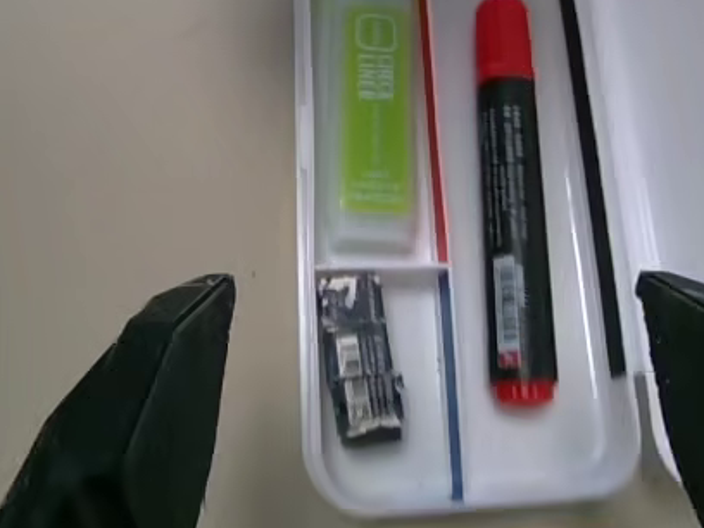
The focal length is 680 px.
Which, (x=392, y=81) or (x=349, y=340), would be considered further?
(x=392, y=81)

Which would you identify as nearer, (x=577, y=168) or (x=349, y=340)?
(x=349, y=340)

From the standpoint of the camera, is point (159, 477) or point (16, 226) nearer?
point (159, 477)

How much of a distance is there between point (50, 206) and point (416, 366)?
0.356ft

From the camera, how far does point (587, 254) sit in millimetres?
193

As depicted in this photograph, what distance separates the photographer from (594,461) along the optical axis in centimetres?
17.9

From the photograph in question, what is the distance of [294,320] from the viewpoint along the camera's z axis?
0.188 metres

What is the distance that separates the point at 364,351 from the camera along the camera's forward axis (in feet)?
0.573

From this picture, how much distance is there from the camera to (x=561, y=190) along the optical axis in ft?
0.646

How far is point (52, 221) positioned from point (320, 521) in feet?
0.351

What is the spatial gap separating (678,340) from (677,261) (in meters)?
0.086

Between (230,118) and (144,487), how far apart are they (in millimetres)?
138

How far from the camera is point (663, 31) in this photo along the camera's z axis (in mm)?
191

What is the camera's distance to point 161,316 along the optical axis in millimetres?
101

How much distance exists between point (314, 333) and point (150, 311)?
83 mm

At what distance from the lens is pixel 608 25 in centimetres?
20.6

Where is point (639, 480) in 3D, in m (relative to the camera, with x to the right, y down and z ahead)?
(0.081, 0.061, 0.188)

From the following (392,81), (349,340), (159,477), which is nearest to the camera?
(159,477)

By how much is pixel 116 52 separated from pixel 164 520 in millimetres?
155

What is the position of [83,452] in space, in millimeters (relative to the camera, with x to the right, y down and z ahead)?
(-30, 21, 78)

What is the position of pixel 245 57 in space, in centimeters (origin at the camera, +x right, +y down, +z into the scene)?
(-3.2, -6.2, 20.6)

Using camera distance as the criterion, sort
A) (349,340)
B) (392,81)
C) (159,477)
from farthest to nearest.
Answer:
(392,81) → (349,340) → (159,477)

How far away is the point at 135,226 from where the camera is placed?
189mm
